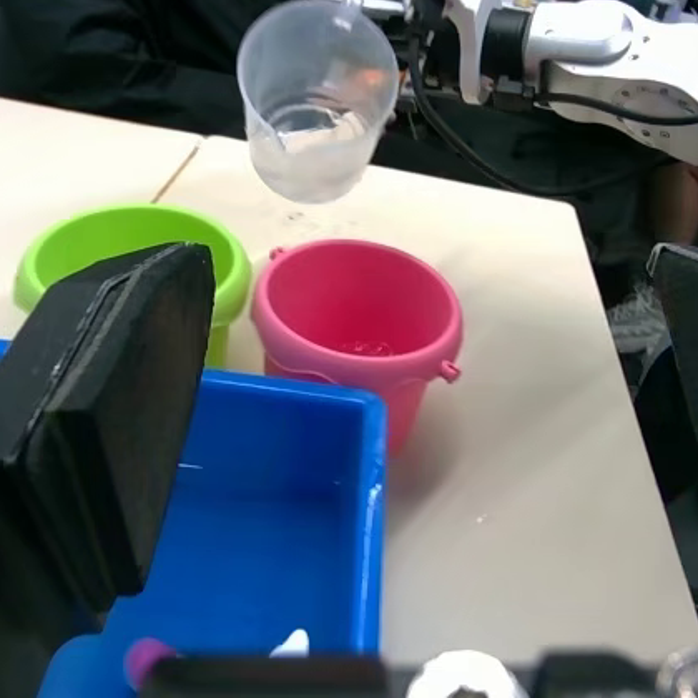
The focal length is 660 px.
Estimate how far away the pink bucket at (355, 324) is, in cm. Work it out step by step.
True size: about 10.9 cm
Endpoints: (268, 268), (436, 377)
Size in the image = sqrt((436 - 268)^2 + (377 - 268)^2) = 200 px
Depth = focal length * true size / size in the image = 660 * 10.9 / 200 = 36.0 cm
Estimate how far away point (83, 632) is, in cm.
6.9
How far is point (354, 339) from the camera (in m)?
0.404
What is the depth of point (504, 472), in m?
0.371
